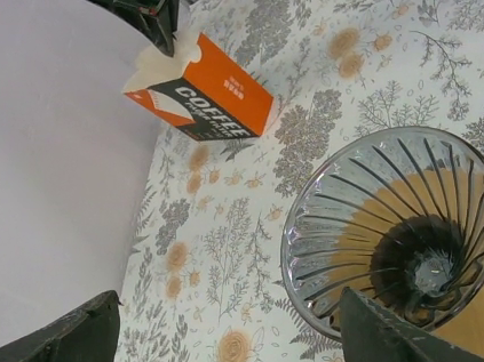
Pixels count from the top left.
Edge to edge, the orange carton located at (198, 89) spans 179 mm.
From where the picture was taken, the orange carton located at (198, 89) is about 488 mm away.
